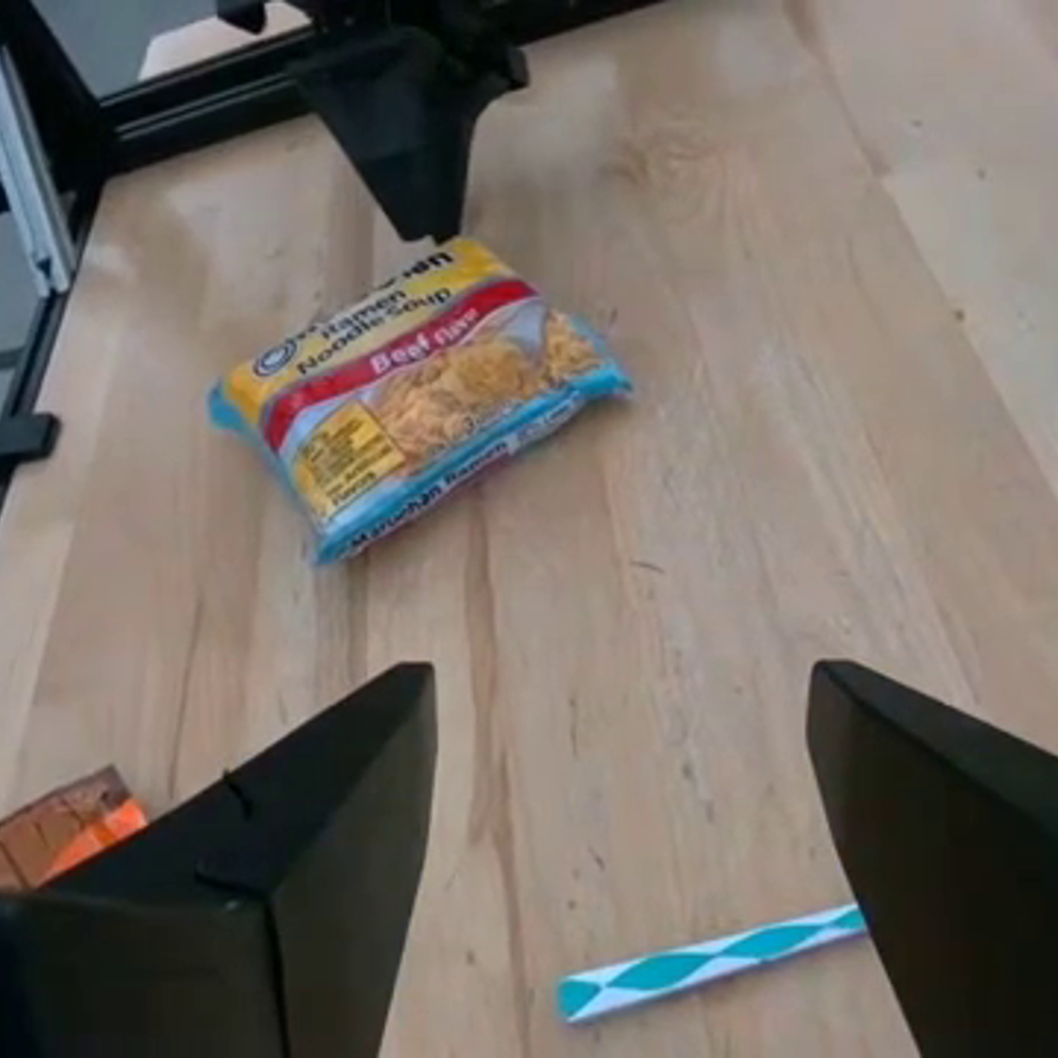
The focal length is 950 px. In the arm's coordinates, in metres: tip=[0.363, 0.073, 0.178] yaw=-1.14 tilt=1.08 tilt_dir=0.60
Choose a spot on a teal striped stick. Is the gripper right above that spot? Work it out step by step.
Teal striped stick: at (715, 965)
Where the gripper would land: (780, 1033)
Error right in the picture ~ -0.013 m
Error up in the picture ~ 0.015 m
Picture right, in the arm's axes = (cos(yaw), sin(yaw)) = (cos(-1.14), sin(-1.14)) = (0.418, -0.909)
Picture up, in the arm's axes = (-sin(yaw), cos(yaw)) = (0.909, 0.418)
Move = error right * picture right + error up * picture up = -0.013 * (0.418, -0.909) + 0.015 * (0.909, 0.418) = (0.008, 0.018) m
Goal = tip + move = (0.363, 0.073) + (0.008, 0.018) = (0.371, 0.091) m
Length of the move = sqrt(0.008**2 + 0.018**2) = 0.01970 m
Lined up (within 0.02 m)? 0.01970 < 0.02, so yes
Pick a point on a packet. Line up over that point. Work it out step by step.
Packet: at (421, 389)
Where the gripper would land: (780, 1033)
Error right in the picture ~ -0.090 m
Error up in the picture ~ 0.210 m
Picture right, in the arm's axes = (cos(yaw), sin(yaw)) = (cos(-1.14), sin(-1.14)) = (0.418, -0.909)
Picture up, in the arm's axes = (-sin(yaw), cos(yaw)) = (0.909, 0.418)
Move = error right * picture right + error up * picture up = -0.090 * (0.418, -0.909) + 0.210 * (0.909, 0.418) = (0.153, 0.170) m
Goal = tip + move = (0.363, 0.073) + (0.153, 0.170) = (0.516, 0.243) m
Length of the move = sqrt(0.153**2 + 0.170**2) = 0.229 m
Lined up already (within 0.02 m)? 0.229 >= 0.02, so no
